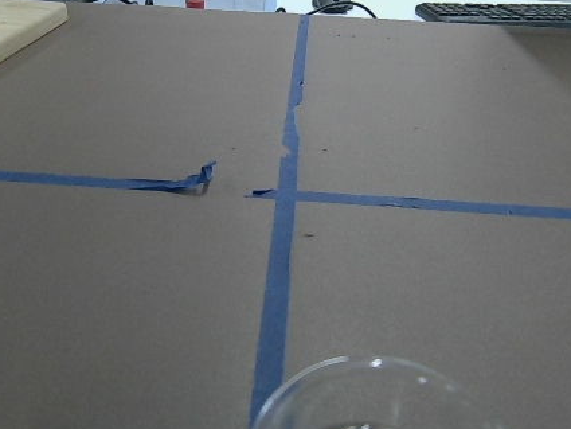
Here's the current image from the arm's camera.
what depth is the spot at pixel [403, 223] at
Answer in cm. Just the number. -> 30.8
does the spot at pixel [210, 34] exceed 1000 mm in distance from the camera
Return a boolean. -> false
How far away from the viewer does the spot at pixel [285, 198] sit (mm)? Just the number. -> 324
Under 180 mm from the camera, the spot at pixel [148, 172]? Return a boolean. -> false
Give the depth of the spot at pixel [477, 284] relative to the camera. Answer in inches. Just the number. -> 10.6
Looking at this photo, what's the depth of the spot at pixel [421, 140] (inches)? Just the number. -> 15.6
